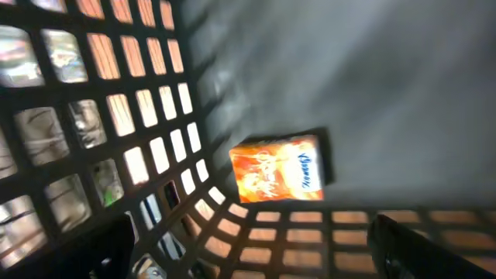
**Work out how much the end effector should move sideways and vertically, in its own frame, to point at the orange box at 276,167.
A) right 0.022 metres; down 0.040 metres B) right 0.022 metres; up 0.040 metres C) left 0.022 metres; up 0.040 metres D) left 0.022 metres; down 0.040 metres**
A

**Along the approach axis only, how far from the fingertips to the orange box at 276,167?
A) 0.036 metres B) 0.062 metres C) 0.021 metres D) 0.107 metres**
D

